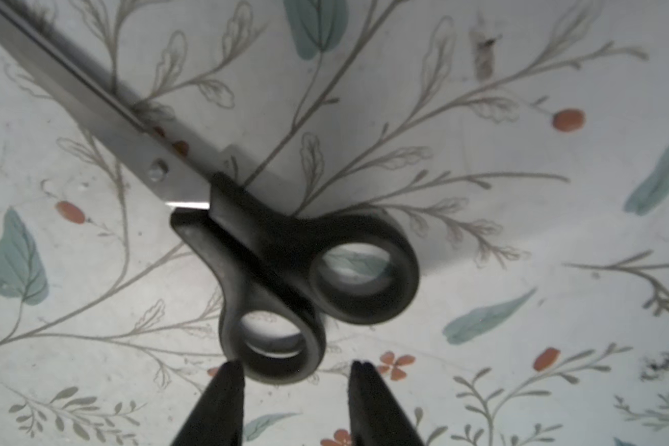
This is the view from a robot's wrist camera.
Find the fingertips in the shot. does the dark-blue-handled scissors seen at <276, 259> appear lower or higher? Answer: higher
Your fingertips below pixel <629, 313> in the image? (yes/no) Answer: yes
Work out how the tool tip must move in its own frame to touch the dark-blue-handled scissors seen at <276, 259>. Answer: left: 0.7 centimeters, up: 3.0 centimeters, forward: 1.1 centimeters
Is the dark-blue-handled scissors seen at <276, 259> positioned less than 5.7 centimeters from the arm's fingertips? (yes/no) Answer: yes
